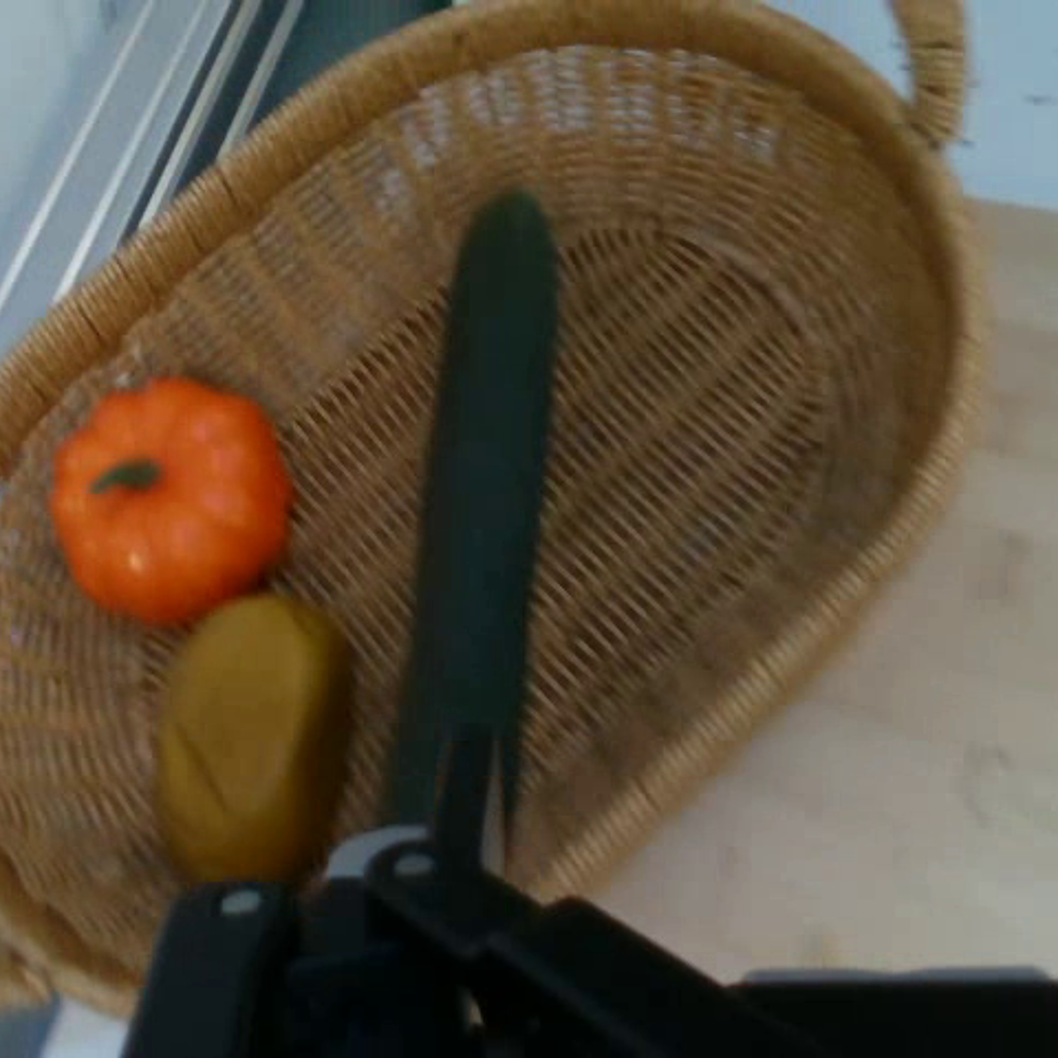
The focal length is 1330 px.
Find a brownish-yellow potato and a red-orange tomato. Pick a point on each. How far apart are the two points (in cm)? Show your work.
Brownish-yellow potato: pixel (256, 739), depth ≈ 38.7 cm
Red-orange tomato: pixel (173, 497), depth ≈ 43.0 cm
Difference across the image ≈ 8.0 cm
Depth difference = 43.0 - 38.7 = 4.3 cm
Distance = √(difference across the image² + depth difference²) = √(8.0² + 4.3²) = 9.1 cm
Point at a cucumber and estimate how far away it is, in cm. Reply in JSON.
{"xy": [486, 532], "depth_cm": 39.5}
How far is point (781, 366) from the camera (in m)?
0.45
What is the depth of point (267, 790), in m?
0.38
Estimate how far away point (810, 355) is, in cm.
44.7
